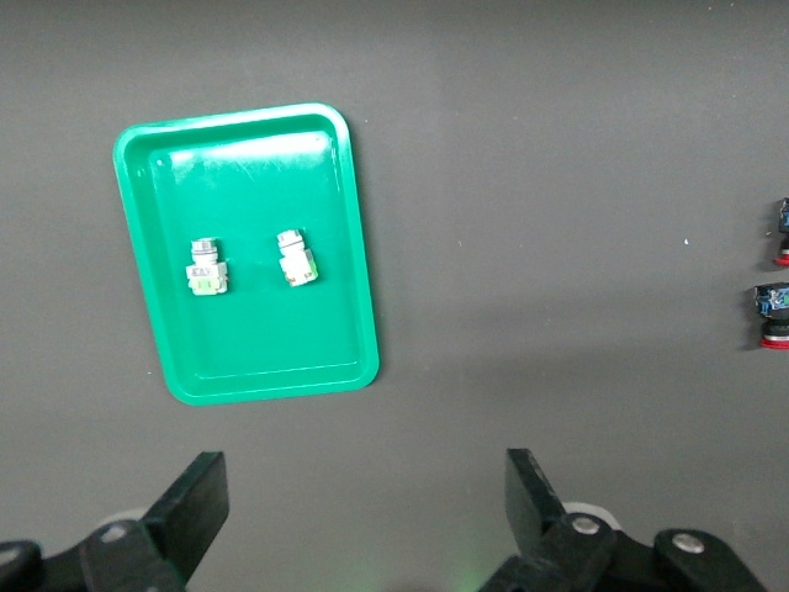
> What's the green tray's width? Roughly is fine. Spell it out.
Two hundred sixty-three millimetres
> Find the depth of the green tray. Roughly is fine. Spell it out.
Five hundred fifty-three millimetres
